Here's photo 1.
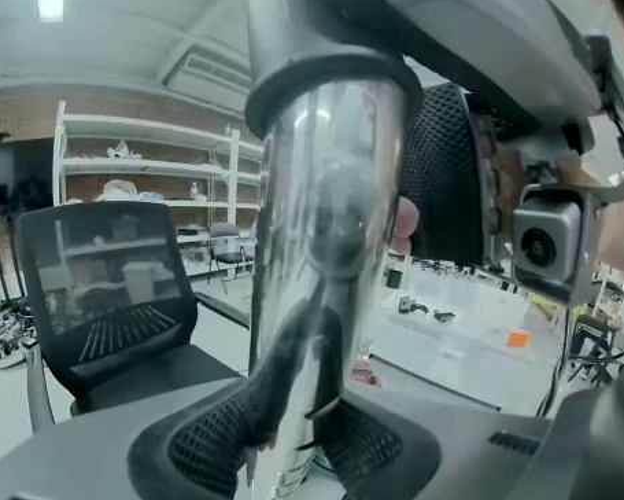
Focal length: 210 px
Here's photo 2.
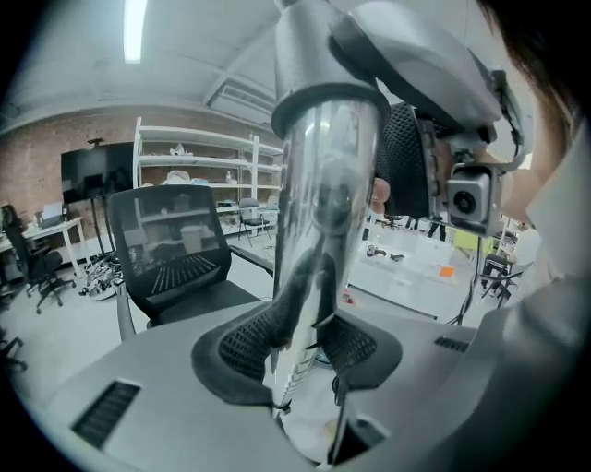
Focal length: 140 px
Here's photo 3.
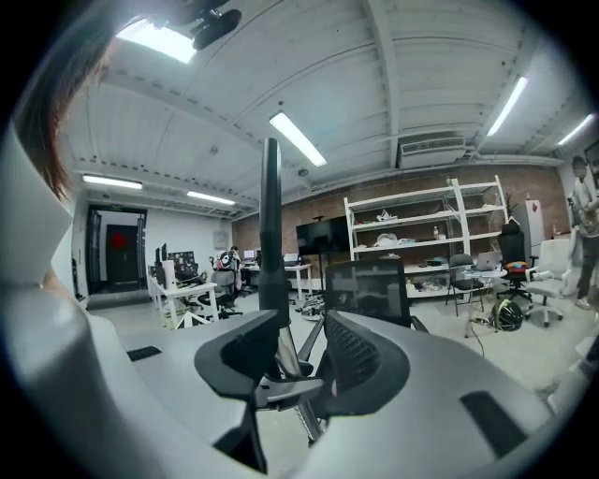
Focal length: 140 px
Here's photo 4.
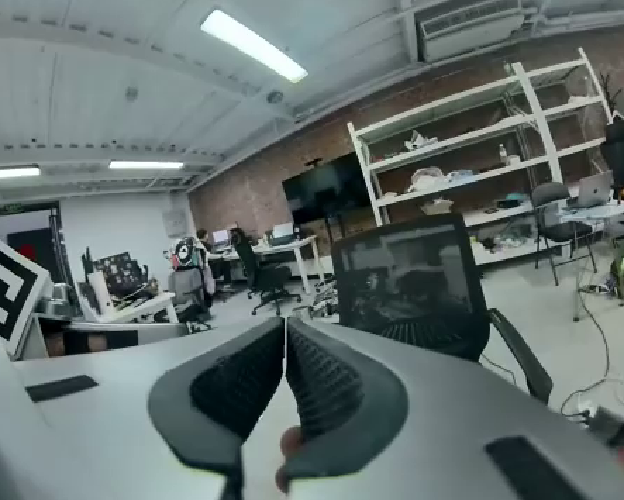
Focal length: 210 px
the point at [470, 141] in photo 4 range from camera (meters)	2.11
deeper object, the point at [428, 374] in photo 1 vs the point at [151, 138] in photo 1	point at [151, 138] in photo 1
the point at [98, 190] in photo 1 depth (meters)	1.75
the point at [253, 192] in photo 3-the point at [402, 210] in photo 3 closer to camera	point at [402, 210] in photo 3
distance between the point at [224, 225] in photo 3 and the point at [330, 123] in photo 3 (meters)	5.26
